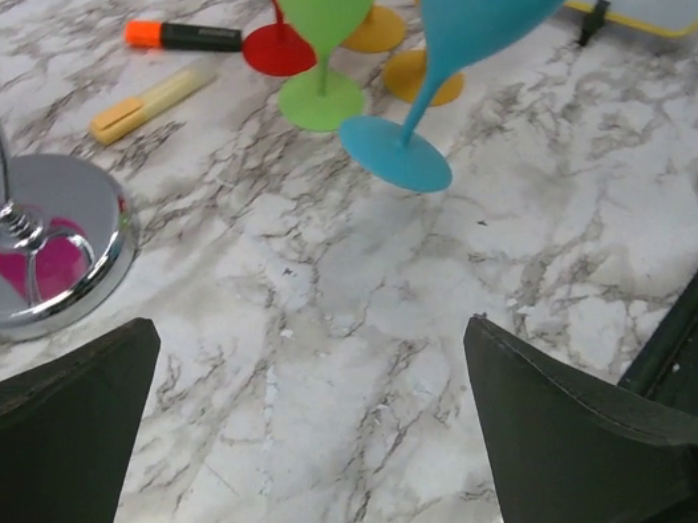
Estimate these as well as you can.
Q1. Distance of the spot at <100, 191> from camera < 7 inches? Return a boolean.
A1. false

Q2. Identify whichever of the spot at <455, 161> and the spot at <283, 364> lies farther from the camera.
A2. the spot at <455, 161>

Q3. Can you tell how far the spot at <218, 474> is from the camera? (in inches)
A3. 11.7 inches

Q4. quick q: the spot at <11, 363> under 7 inches from the cam? Return a boolean.
A4. false

Q5. The spot at <283, 364> from the spot at <11, 363>, distance? (in inches)
A5. 6.8 inches

